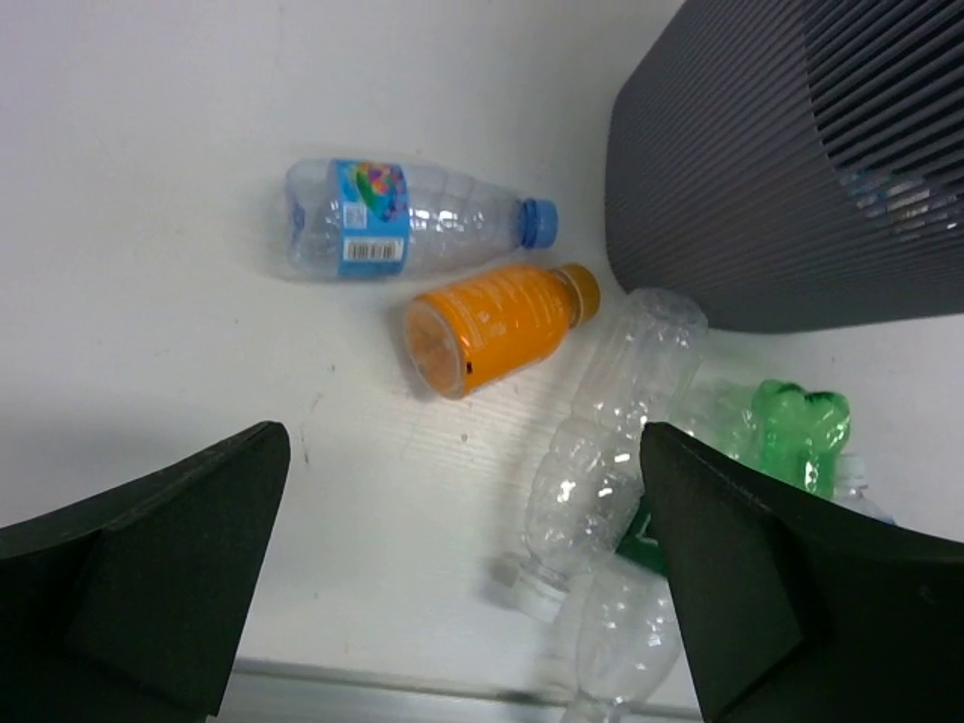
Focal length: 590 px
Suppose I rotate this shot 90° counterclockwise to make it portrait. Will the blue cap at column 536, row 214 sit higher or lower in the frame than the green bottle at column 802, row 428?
Lower.
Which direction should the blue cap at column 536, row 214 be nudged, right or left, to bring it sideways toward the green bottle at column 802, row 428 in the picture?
Right.
